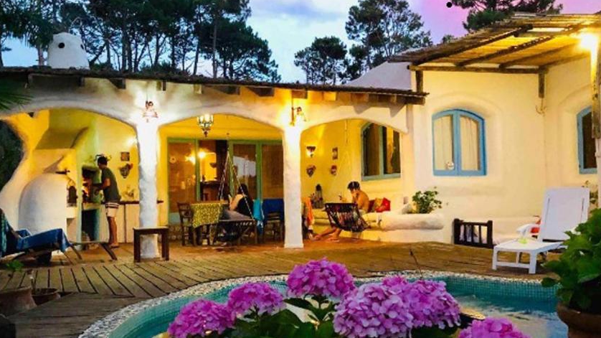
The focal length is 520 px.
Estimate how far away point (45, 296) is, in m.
5.574
